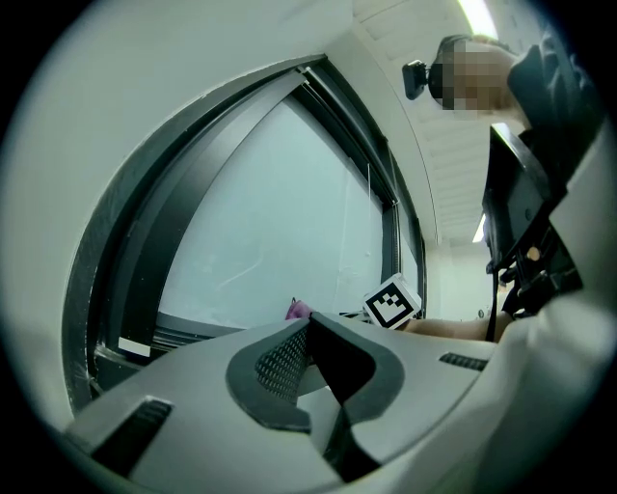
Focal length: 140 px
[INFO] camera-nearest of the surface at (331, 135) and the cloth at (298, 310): The cloth at (298, 310).
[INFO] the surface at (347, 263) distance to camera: 48.9 cm.
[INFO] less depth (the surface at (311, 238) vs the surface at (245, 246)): The surface at (245, 246).
